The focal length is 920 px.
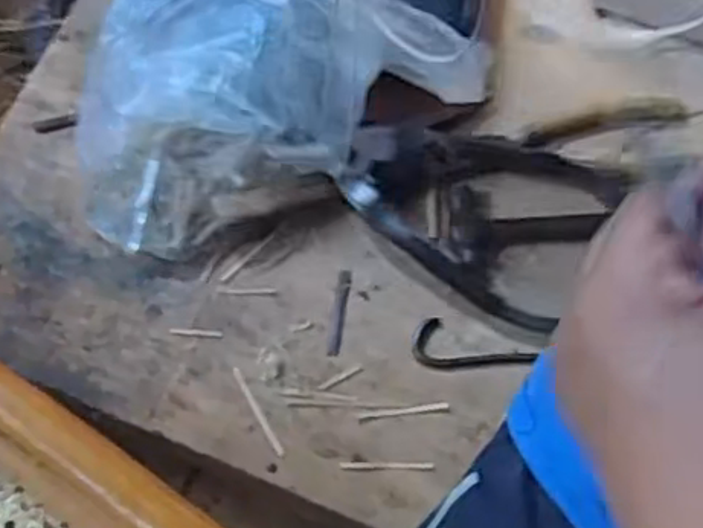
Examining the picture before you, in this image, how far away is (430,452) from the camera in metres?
0.51

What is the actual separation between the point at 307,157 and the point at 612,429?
324mm

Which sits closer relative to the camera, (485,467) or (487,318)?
(485,467)

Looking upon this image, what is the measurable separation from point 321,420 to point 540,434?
0.13 meters

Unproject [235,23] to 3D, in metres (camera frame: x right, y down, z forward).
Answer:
(-0.061, -0.126, 0.479)

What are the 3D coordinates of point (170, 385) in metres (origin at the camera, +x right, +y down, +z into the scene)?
(-0.102, 0.068, 0.514)

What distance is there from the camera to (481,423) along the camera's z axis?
1.712ft

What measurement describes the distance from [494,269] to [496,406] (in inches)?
3.27

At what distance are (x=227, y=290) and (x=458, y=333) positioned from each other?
13.6 cm

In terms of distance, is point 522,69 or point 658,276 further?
point 522,69

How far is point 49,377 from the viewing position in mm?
510

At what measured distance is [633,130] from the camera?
59.7 cm

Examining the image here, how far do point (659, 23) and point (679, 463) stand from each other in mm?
452

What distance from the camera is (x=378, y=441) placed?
0.51 meters

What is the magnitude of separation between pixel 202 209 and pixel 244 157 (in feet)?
0.13

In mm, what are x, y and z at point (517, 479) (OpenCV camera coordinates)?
(76, 99, 432)

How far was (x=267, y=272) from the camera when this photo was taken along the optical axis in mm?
540

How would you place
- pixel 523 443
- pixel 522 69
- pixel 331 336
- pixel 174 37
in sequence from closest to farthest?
pixel 523 443 → pixel 174 37 → pixel 331 336 → pixel 522 69

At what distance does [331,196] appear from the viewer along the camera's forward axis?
1.762 feet

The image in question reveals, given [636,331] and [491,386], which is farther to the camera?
[491,386]

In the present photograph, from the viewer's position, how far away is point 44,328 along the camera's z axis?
20.41 inches

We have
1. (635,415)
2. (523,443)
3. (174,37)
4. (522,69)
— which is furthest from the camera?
(522,69)

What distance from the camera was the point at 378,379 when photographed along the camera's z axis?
525mm
